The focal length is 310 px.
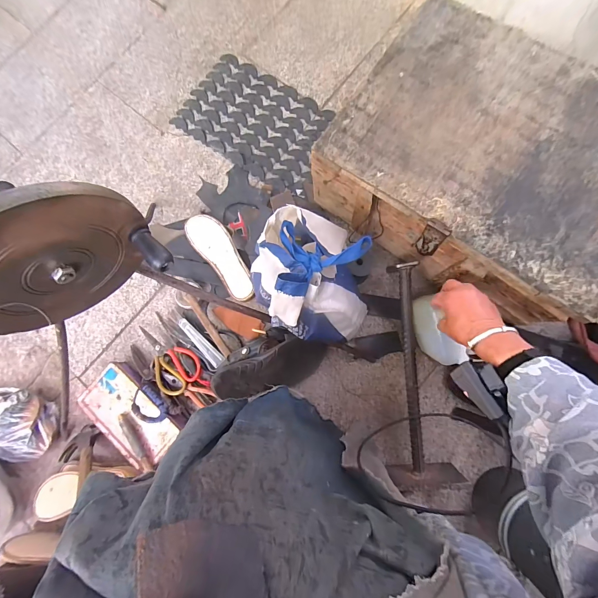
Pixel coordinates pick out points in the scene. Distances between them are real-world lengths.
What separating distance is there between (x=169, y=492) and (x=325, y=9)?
1.074m

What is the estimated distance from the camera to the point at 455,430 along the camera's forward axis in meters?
0.625

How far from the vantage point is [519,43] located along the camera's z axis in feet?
1.636

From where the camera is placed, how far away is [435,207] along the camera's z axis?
47.8 cm

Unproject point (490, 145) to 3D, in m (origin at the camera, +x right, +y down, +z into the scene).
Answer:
(0.293, -0.237, 0.487)

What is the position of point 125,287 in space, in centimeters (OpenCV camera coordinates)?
(-42.5, -2.7, 73.5)

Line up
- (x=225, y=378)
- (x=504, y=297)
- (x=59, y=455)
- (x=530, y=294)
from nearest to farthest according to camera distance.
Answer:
(x=530, y=294), (x=504, y=297), (x=225, y=378), (x=59, y=455)

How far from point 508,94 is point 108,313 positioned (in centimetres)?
89.0

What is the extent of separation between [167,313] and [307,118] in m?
0.577

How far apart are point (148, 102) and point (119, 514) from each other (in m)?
0.928

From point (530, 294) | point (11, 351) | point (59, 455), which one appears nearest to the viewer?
point (530, 294)

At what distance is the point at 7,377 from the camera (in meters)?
0.768

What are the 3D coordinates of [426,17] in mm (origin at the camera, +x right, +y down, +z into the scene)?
(209, -462, 521)

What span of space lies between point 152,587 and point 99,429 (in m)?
0.534

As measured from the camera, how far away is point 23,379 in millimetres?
742

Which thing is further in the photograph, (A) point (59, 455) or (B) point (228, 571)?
(A) point (59, 455)

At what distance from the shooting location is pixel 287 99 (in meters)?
0.767

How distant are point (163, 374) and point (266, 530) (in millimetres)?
484

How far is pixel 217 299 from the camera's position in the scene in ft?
1.491

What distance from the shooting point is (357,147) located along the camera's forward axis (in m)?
0.499

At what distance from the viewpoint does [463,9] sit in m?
0.520

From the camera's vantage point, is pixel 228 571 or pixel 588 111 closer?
pixel 228 571

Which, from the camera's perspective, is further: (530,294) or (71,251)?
(530,294)
